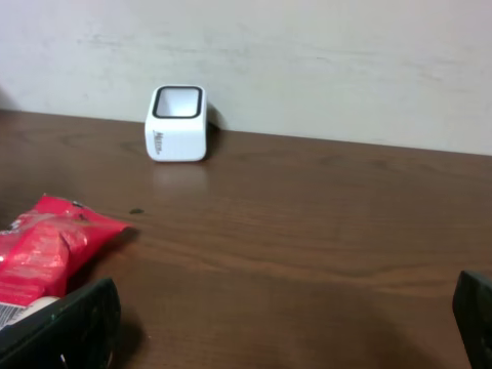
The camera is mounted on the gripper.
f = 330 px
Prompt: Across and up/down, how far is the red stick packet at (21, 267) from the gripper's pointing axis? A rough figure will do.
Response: 21 cm to the left, 10 cm down

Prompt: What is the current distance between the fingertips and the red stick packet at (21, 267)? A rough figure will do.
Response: about 27 cm

